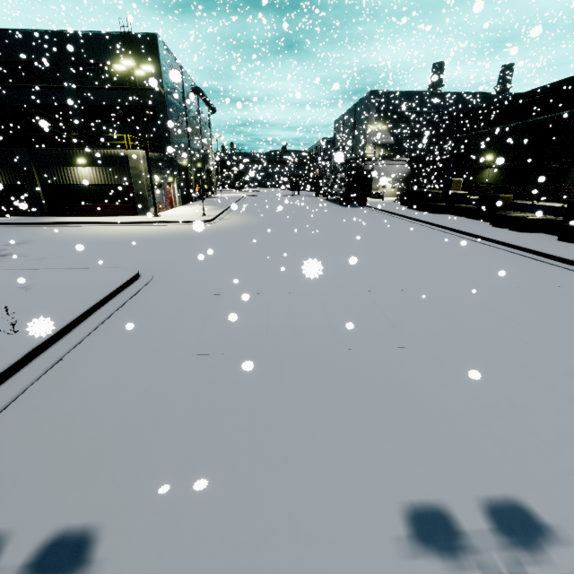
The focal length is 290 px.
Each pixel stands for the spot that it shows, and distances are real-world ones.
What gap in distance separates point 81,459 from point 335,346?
4.13 m

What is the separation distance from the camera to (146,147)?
68.8ft

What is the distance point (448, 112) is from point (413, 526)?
2196 inches

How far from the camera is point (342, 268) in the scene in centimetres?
1048

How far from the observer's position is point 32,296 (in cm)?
733

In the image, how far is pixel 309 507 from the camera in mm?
2852

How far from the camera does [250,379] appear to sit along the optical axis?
4.66 m

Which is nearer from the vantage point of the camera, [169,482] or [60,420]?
[169,482]

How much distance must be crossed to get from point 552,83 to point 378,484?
121ft

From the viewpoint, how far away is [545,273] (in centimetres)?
989

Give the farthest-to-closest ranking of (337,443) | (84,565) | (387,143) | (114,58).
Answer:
1. (387,143)
2. (114,58)
3. (337,443)
4. (84,565)

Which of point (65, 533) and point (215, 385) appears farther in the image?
point (215, 385)

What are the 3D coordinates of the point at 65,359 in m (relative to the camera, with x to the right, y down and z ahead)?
(-4.01, 1.31, 5.21)

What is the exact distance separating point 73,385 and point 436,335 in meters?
6.65

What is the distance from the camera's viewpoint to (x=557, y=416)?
395cm

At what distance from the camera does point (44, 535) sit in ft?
8.62

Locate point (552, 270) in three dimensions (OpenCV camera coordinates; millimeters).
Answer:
(9526, -594, 10281)

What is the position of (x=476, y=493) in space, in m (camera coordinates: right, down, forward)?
(1.97, 2.15, 2.98)

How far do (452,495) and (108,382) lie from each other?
4.89 m

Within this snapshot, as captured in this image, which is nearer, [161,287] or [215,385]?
[215,385]

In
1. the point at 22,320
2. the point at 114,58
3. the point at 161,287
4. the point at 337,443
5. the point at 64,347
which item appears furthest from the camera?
the point at 114,58

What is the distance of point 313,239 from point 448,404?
40.4 feet

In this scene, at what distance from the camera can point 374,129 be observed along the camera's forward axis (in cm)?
4409
